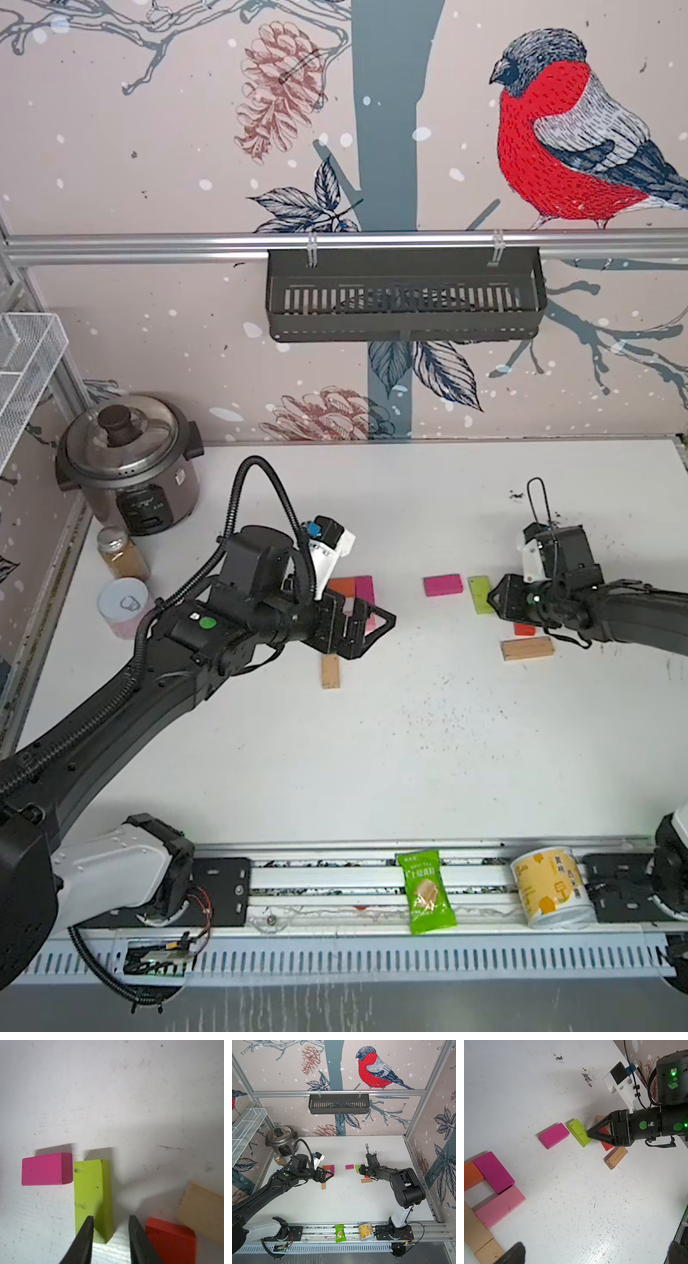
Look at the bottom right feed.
<question>How far is the lime green block at column 579, row 1132 from my fingertips, in millimeters? Return JSON.</question>
<answer>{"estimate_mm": 272}</answer>
<question>The light pink block at column 501, row 1208, left or right of the fingertips, and how much, in millimeters? Return JSON. Use signs: + is left.</question>
<answer>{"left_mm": 139}</answer>
<question>camera to the light pink block at column 501, row 1208 distance pls
Give it in millimeters. Return JSON.</question>
<answer>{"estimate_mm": 214}</answer>
